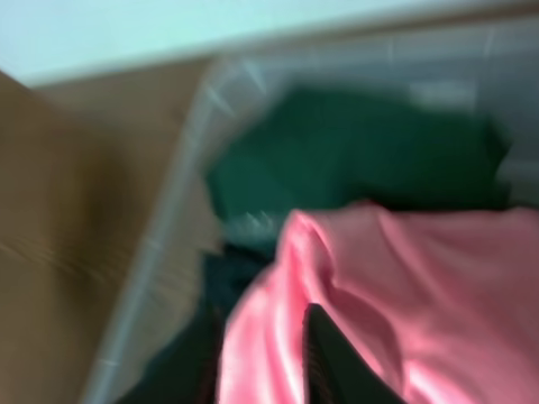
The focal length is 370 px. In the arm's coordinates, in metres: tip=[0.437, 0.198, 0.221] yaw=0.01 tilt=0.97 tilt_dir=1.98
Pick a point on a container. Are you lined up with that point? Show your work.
Container: pixel (529, 71)
Spot straight below the gripper: (412, 358)
Error right in the image ≈ 0.099 m
Error up in the image ≈ 0.136 m
Image right, in the arm's axes = (cos(yaw), sin(yaw)) = (cos(0.01), sin(0.01)) = (1.000, 0.010)
Image up, in the arm's axes = (-sin(yaw), cos(yaw)) = (-0.010, 1.000)
Move = error right · image right + error up · image up = 0.099 · (1.000, 0.010) + 0.136 · (-0.010, 1.000) = (0.098, 0.137) m
Target = tip + move = (0.437, 0.198) + (0.098, 0.137) = (0.535, 0.335) m
Distance to move = √(0.098² + 0.137²) = 0.168 m
Lined up (within 0.02 m)? 0.168 ≥ 0.02, so no
